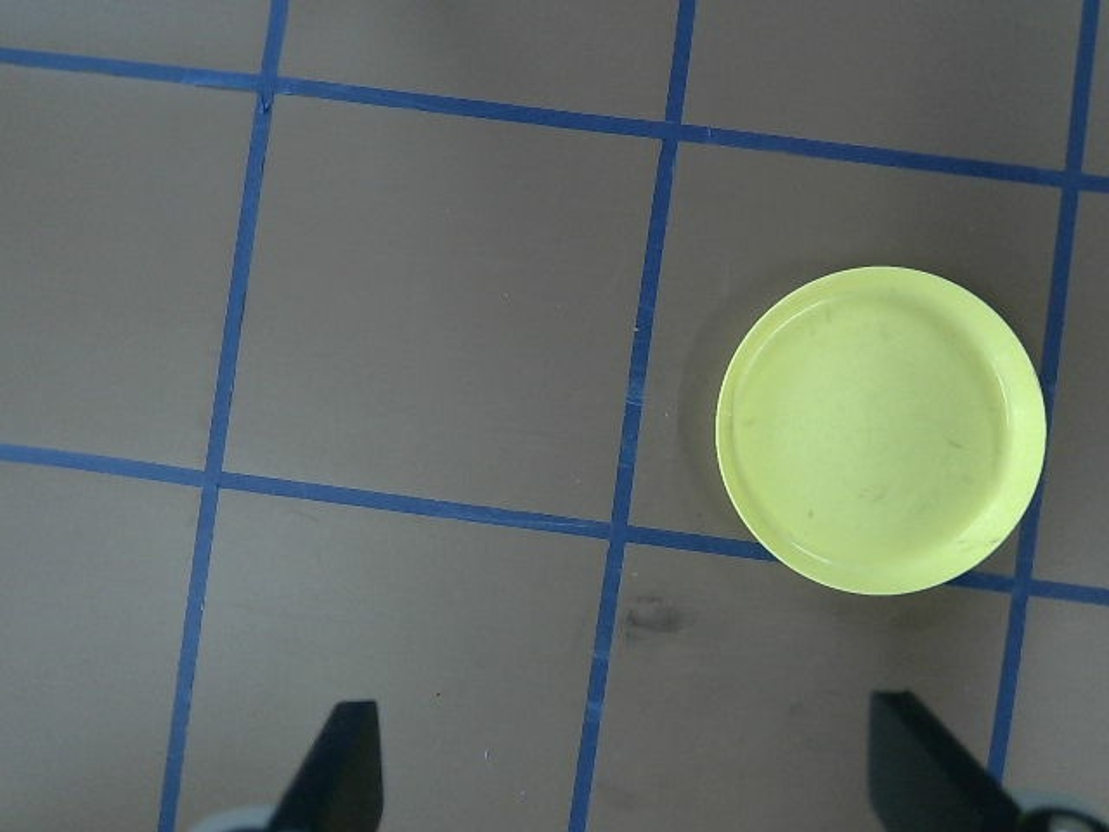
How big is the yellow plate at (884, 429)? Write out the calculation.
Real size ≈ 18.6 cm
Edges: (714, 431), (1045, 431)
Apparent size = 1045 − 714 = 331 px
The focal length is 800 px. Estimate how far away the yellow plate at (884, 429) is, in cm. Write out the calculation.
Distance = focal length × real size / apparent size = 800 × 18.6 / 331 = 45.0 cm
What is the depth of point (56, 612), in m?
0.480
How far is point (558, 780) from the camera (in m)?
0.473
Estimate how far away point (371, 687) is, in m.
0.476
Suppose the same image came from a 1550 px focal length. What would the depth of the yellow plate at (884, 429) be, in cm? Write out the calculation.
Distance = focal length × real size / apparent size = 1550 × 18.6 / 331 = 87.1 cm
